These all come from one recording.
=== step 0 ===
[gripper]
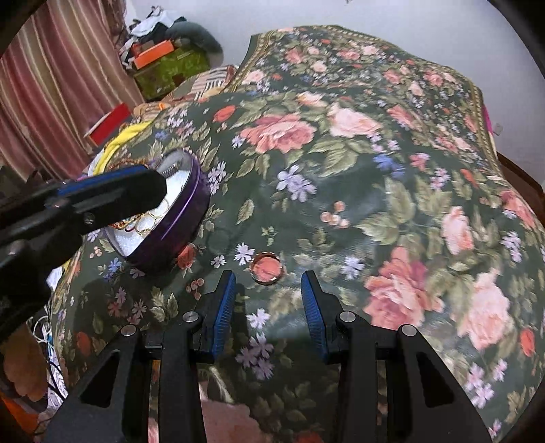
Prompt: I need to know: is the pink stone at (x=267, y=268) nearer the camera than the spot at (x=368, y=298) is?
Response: nope

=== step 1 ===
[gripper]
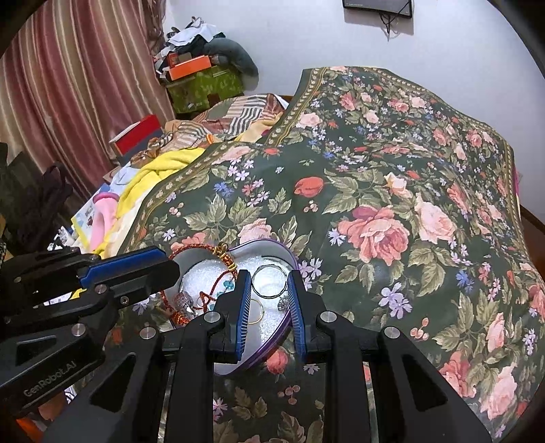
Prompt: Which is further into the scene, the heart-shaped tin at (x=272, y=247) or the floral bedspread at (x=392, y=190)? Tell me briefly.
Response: The more distant is the floral bedspread.

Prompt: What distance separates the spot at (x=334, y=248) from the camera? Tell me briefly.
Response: About 15.6 cm from the camera.

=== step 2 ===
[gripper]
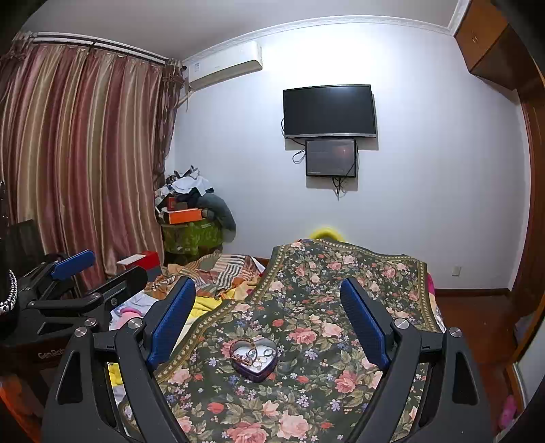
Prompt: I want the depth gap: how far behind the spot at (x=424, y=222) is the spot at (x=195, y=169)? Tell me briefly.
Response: Estimated 54.4 cm.

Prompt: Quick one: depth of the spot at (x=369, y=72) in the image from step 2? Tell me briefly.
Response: 121.6 cm.

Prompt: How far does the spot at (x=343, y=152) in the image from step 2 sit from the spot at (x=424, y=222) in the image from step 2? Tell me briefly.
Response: They're about 85.2 cm apart.

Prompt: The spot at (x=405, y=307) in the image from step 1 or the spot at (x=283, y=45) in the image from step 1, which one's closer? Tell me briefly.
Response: The spot at (x=405, y=307) in the image from step 1 sits closer.

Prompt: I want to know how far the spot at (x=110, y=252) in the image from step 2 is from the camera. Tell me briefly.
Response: Its depth is about 146.0 cm.

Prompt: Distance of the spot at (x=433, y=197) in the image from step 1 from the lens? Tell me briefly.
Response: It's roughly 17.4 cm from the lens.

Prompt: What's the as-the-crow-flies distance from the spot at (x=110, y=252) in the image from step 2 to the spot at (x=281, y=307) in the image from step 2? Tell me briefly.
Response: It comes to 166.1 cm.

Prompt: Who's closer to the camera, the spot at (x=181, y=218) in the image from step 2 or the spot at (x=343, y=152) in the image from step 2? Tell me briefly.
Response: It looks like the spot at (x=343, y=152) in the image from step 2 is nearer.

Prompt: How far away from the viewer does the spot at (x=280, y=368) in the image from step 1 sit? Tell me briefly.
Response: The spot at (x=280, y=368) in the image from step 1 sits about 12.4 cm away.

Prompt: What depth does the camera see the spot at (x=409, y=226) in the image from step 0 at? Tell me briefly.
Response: Close to 11.9 cm.

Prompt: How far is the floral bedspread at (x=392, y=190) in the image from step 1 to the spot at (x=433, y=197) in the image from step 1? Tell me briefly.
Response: That's roughly 5.9 cm.

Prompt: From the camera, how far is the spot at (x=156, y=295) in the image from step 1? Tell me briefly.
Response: Somewhere near 16.5 cm.

